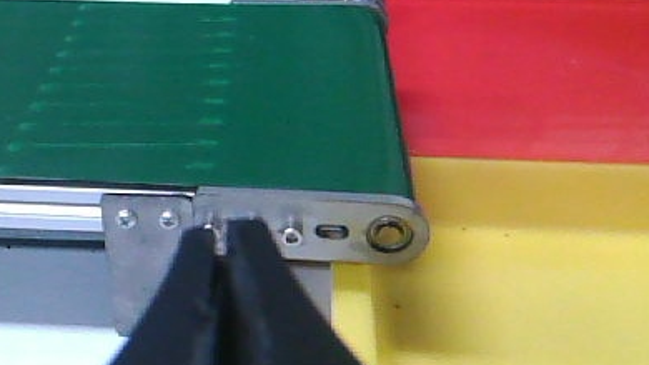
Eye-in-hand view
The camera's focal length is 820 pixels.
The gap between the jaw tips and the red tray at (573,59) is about 0.433 m.
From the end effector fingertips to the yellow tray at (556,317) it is 0.253 m.
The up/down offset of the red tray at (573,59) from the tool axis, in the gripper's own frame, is 0.100 m down.
